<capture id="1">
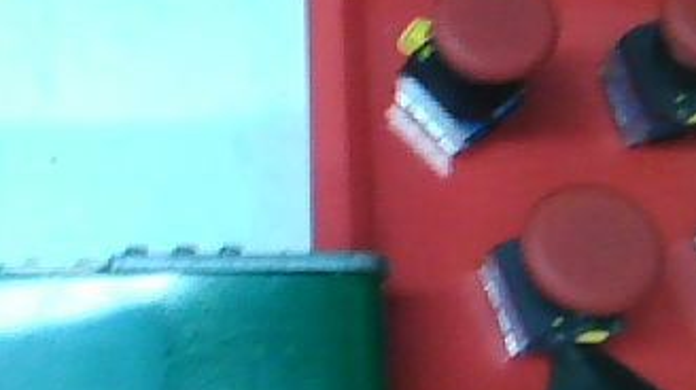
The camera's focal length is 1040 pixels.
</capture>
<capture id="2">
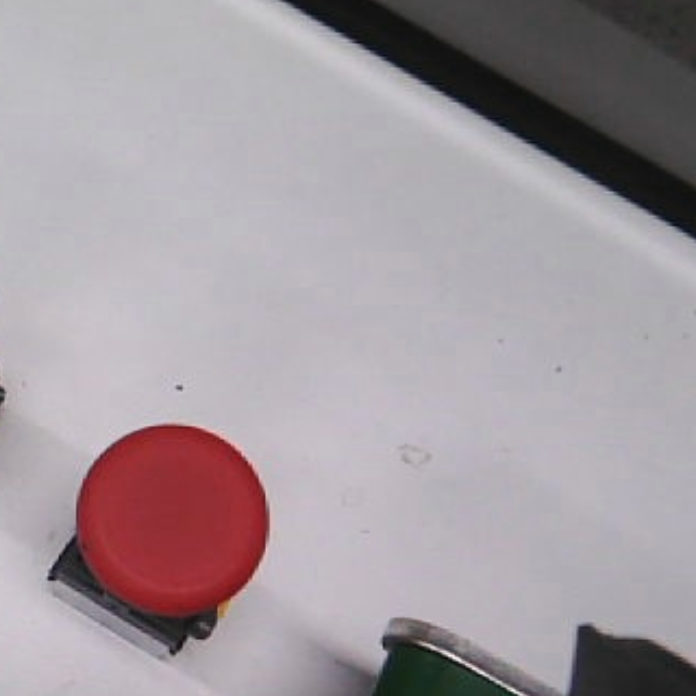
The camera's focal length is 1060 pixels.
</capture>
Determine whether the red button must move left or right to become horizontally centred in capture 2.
right
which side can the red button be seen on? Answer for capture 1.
right
